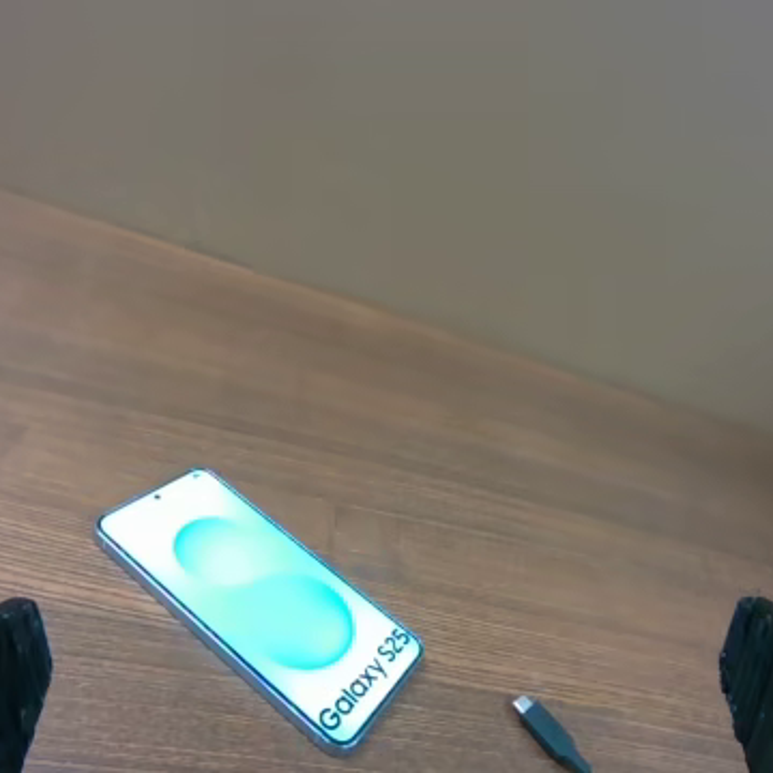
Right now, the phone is 222 mm from the gripper tips.
